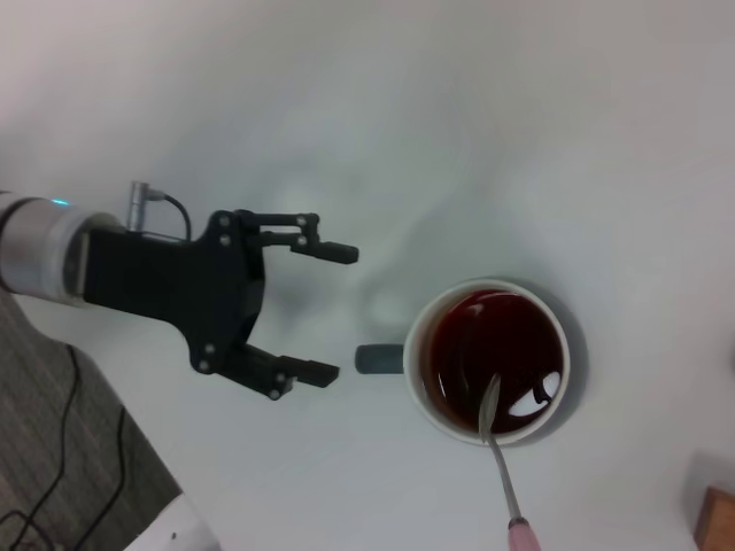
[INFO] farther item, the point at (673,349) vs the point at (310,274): point at (310,274)
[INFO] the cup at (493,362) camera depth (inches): 15.3
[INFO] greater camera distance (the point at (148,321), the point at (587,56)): point at (148,321)
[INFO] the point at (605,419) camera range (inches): 15.3
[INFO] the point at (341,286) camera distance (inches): 17.5
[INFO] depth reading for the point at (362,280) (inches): 17.4
